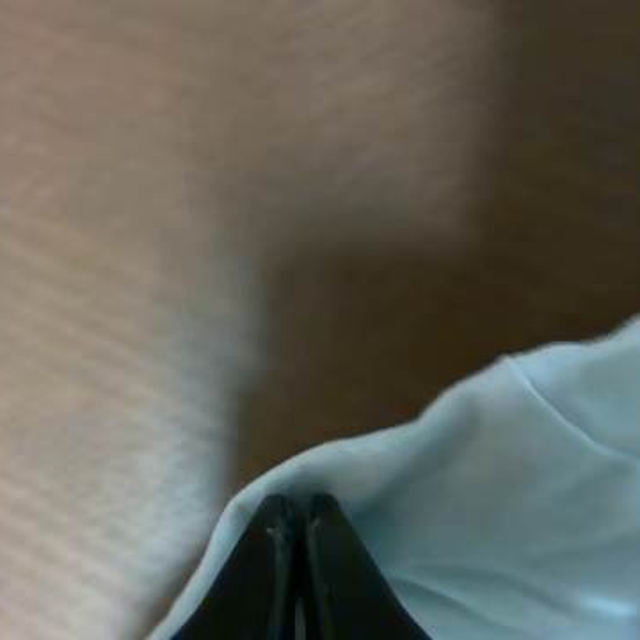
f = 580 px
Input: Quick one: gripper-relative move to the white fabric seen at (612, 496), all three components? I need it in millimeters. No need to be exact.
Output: right 50 mm, up 8 mm, back 3 mm
